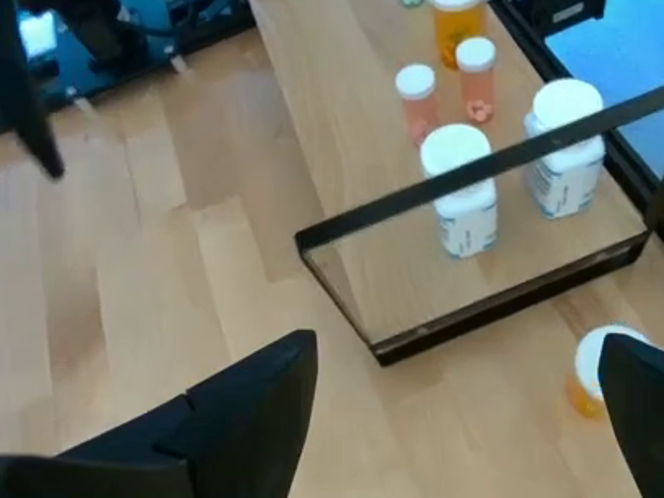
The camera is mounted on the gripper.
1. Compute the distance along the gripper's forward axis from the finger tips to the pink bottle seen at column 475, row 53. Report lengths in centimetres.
29.0 centimetres
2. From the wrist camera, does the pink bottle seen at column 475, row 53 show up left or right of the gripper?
right
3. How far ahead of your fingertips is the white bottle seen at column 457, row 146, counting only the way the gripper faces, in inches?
8.2 inches
